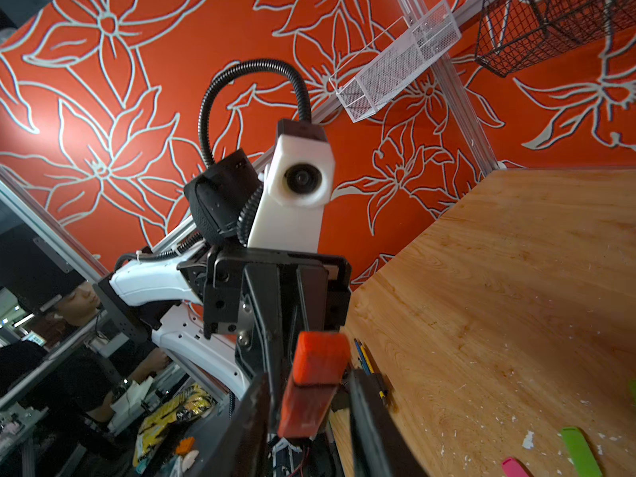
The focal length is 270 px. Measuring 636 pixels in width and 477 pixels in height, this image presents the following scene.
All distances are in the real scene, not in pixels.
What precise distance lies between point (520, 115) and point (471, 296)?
453 millimetres

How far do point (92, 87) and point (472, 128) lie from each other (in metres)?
0.981

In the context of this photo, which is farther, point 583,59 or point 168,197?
point 168,197

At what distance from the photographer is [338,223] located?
78.2 centimetres

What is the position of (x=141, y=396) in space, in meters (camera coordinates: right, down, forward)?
(-0.751, 0.625, 1.125)

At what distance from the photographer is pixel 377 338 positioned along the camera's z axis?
0.580 metres

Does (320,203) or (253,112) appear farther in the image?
(253,112)

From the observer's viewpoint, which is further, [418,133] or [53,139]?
[418,133]

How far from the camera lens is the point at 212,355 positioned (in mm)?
459

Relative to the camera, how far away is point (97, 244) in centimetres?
65.6

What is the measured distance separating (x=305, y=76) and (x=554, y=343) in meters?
0.695

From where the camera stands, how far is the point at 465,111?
768 millimetres

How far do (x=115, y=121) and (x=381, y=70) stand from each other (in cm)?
61.5

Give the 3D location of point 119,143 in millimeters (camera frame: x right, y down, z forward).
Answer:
(-474, -212, 619)

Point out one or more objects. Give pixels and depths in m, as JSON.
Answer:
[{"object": "green cap", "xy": [581, 452], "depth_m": 0.281}]

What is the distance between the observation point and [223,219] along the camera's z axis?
0.233 m

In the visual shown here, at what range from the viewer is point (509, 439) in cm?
32.7

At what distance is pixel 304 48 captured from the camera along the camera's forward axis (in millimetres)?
661
